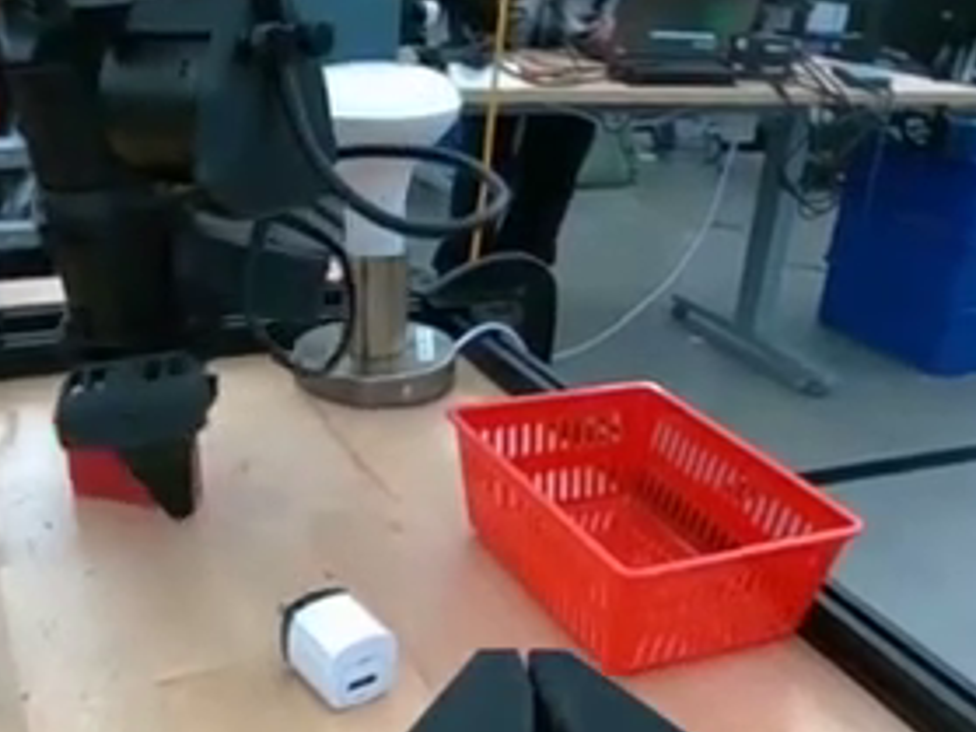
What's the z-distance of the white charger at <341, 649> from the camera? Roughly 15.6 in from the viewpoint.
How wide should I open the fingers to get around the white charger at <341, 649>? Around 1.8 in across.
